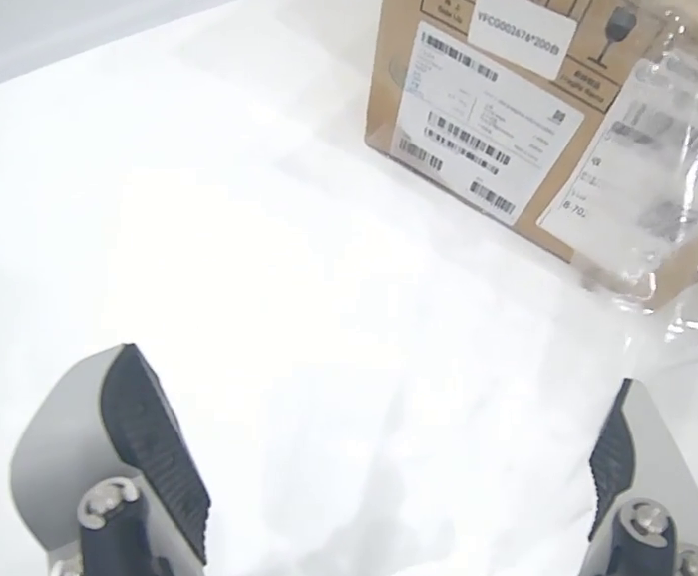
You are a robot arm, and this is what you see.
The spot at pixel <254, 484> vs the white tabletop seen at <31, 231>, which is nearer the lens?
The spot at pixel <254, 484>

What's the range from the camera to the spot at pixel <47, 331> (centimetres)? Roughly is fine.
27 cm

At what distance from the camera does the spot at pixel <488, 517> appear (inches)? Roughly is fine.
9 in

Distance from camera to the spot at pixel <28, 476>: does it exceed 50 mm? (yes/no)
Yes

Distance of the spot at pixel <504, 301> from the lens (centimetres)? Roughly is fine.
31 cm

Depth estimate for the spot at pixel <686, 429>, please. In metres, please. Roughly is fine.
0.27 m

